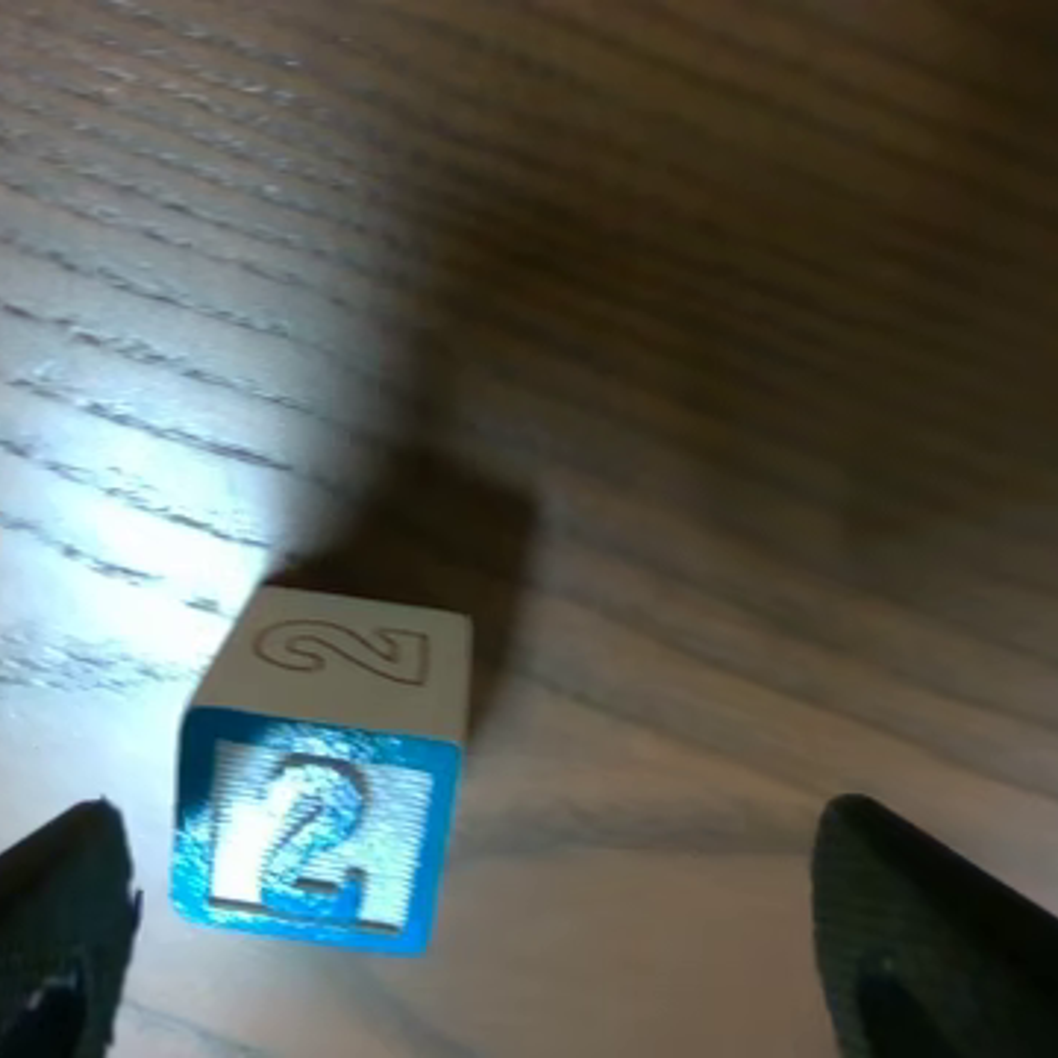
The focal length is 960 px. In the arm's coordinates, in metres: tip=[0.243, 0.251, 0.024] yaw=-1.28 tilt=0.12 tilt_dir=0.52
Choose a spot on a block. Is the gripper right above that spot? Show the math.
Block: pixel (327, 718)
Going straight down, the gripper lands at: (458, 829)
Offset right in the picture ≈ -0.014 m
Offset up in the picture ≈ 0.013 m
Picture right, in the arm's axes = (cos(yaw), sin(yaw)) = (cos(-1.28), sin(-1.28)) = (0.287, -0.958)
Picture up, in the arm's axes = (-sin(yaw), cos(yaw)) = (0.958, 0.287)
Move = offset right · picture right + offset up · picture up = -0.014 · (0.287, -0.958) + 0.013 · (0.958, 0.287) = (0.008, 0.017) m
Target = tip + move = (0.243, 0.251) + (0.008, 0.017) = (0.251, 0.268) m
Length of the move = √(0.008² + 0.017²) = 0.019 m
Lined up (within 0.02 m)? 0.019 < 0.02, so yes
